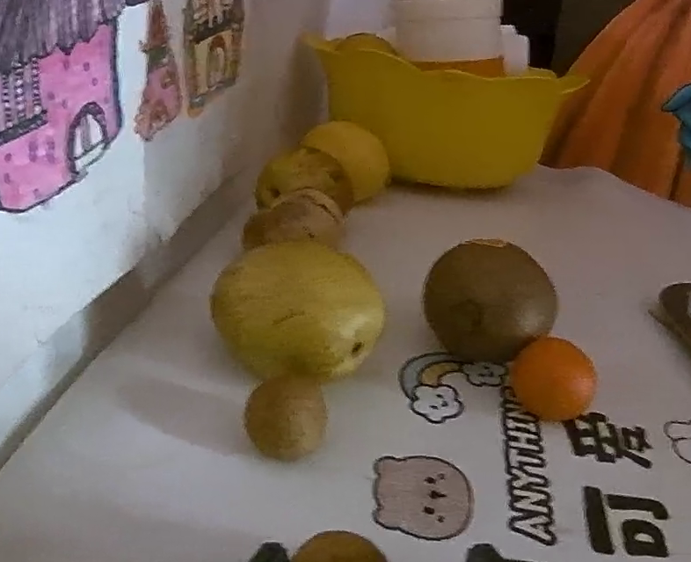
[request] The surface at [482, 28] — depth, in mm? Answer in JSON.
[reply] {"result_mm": 450}
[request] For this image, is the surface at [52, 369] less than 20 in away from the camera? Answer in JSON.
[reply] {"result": true}
